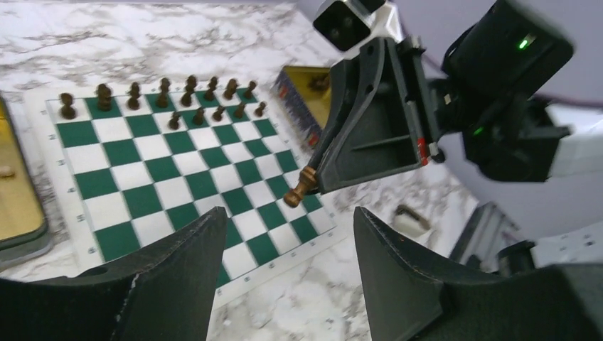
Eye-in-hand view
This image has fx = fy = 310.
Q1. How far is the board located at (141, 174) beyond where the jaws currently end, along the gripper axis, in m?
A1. Around 0.163 m.

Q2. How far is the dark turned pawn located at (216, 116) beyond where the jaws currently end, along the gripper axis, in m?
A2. Around 0.296 m.

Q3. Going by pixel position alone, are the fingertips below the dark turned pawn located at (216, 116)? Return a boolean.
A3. True.

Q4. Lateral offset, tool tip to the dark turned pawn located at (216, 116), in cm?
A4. Left by 12.7 cm.

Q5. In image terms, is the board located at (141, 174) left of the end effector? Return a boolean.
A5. True

